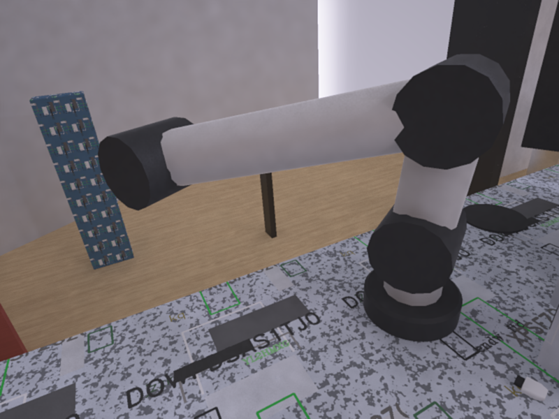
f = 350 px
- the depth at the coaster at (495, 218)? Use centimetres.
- About 61.8cm
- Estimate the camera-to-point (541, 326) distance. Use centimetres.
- About 40.5cm
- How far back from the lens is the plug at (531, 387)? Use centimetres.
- About 33.2cm
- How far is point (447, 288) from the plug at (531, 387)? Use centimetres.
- About 12.3cm
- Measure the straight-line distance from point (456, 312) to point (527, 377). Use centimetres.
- About 8.3cm
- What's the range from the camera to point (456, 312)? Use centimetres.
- About 39.1cm
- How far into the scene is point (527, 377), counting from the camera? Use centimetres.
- About 34.2cm
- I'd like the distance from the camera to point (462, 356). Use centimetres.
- About 37.6cm
